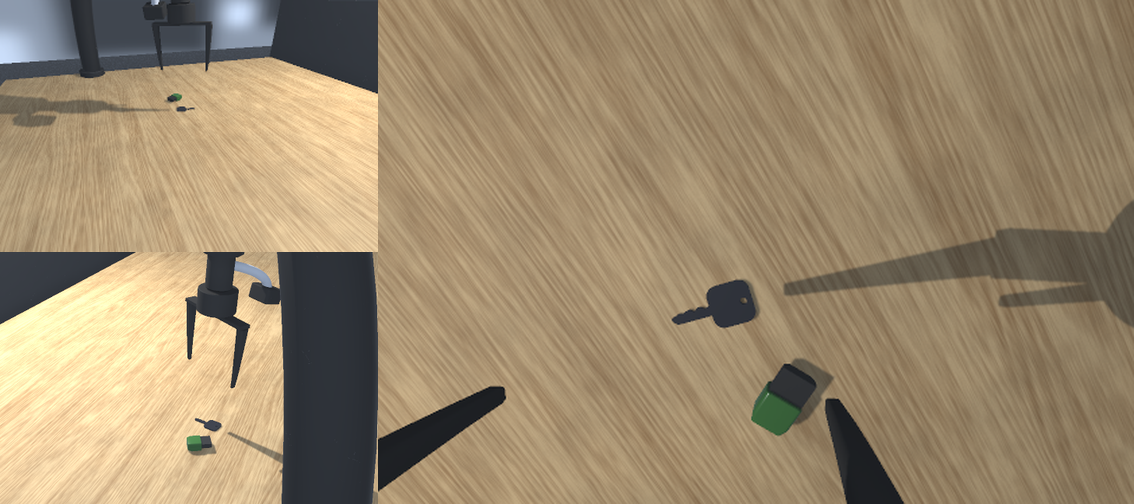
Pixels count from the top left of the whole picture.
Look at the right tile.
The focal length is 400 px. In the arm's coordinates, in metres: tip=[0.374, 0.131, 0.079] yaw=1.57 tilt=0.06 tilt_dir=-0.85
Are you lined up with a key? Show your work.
Key: at (723, 306)
Where the gripper would land: (721, 313)
Error right in the image ≈ 0.002 m
Error up in the image ≈ 0.004 m
Image right, in the arm's axes = (cos(yaw), sin(yaw)) = (cos(1.57), sin(1.57)) = (0.001, 1.000)
Image up, in the arm's axes = (-sin(yaw), cos(yaw)) = (-1.000, 0.001)
Move = error right · image right + error up · image up = 0.002 · (0.001, 1.000) + 0.004 · (-1.000, 0.001) = (-0.004, 0.002) m
Target = tip + move = (0.374, 0.131) + (-0.004, 0.002) = (0.370, 0.133) m
Distance to move = √((-0.004)² + 0.002²) = 0.004 m
Lined up (within 0.02 m)? 0.004 < 0.02, so yes
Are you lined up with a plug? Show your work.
Plug: at (782, 399)
Where the gripper would land: (721, 313)
Error right in the image ≈ 0.039 m
Error up in the image ≈ -0.047 m
Image right, in the arm's axes = (cos(yaw), sin(yaw)) = (cos(1.57), sin(1.57)) = (0.001, 1.000)
Image up, in the arm's axes = (-sin(yaw), cos(yaw)) = (-1.000, 0.001)
Move = error right · image right + error up · image up = 0.039 · (0.001, 1.000) + (-0.047) · (-1.000, 0.001) = (0.047, 0.039) m
Target = tip + move = (0.374, 0.131) + (0.047, 0.039) = (0.421, 0.170) m
Distance to move = √(0.047² + 0.039²) = 0.061 m
Lined up (within 0.02 m)? 0.061 ≥ 0.02, so no
